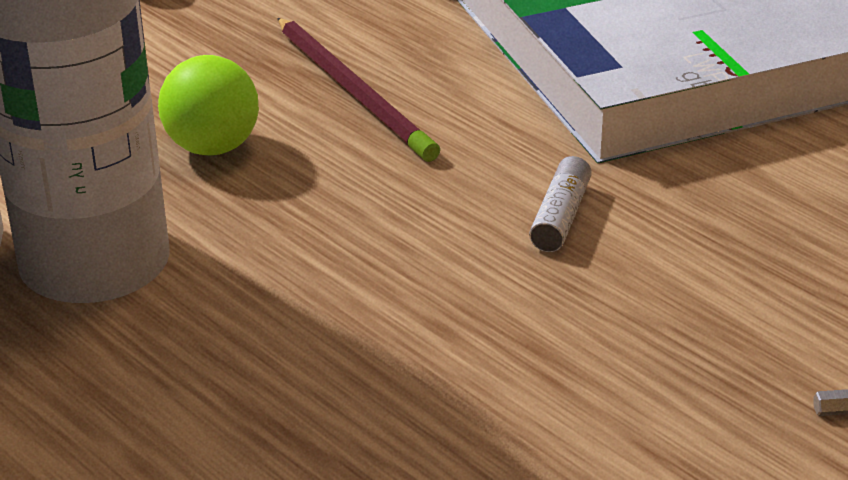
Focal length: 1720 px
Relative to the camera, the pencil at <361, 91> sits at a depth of 30 in.
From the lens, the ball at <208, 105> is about 28 in away.
